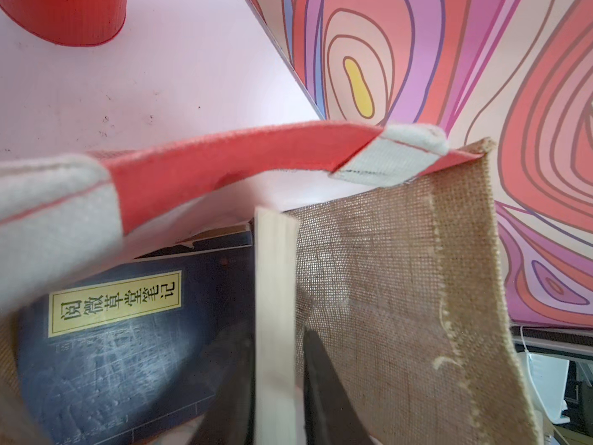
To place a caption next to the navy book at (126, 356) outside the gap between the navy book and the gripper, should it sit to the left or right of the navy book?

left

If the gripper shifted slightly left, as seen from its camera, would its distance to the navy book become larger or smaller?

smaller

